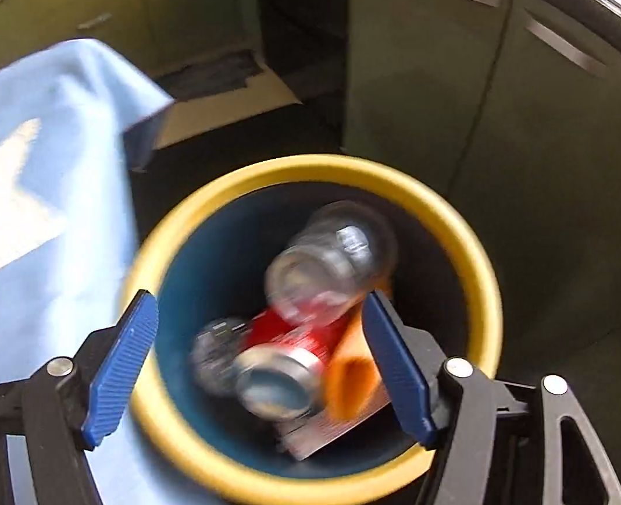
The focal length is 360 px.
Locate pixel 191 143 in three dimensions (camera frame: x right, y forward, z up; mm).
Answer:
(-422, 1180, 385)

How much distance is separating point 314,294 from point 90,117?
0.221m

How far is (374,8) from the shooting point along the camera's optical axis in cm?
58.7

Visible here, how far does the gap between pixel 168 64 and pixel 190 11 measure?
0.912 feet

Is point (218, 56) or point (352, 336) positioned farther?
point (218, 56)

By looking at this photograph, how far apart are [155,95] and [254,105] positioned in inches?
39.76

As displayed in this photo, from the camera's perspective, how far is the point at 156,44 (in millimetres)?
1258

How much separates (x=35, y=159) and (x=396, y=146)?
28.84 inches

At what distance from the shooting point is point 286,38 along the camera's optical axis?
3.392 feet

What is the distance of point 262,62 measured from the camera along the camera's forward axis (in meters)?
1.375

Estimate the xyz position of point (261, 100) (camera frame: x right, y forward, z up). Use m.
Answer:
(-0.181, 1.300, 0.589)

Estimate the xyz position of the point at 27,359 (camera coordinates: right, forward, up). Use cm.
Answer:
(-13.2, 12.8, -5.8)

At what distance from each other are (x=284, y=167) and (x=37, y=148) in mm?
192

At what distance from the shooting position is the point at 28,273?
15.2cm

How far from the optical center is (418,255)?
251 millimetres

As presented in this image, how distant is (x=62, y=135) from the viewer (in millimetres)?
212

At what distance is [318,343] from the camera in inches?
8.63

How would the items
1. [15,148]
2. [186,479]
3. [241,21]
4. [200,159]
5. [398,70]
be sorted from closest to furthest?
1. [186,479]
2. [15,148]
3. [398,70]
4. [200,159]
5. [241,21]

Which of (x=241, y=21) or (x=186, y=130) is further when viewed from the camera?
(x=241, y=21)

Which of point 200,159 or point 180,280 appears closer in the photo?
point 180,280

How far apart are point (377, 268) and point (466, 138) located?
43.6cm

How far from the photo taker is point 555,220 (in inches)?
17.43

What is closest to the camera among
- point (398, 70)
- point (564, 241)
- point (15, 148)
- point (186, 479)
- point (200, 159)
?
point (186, 479)
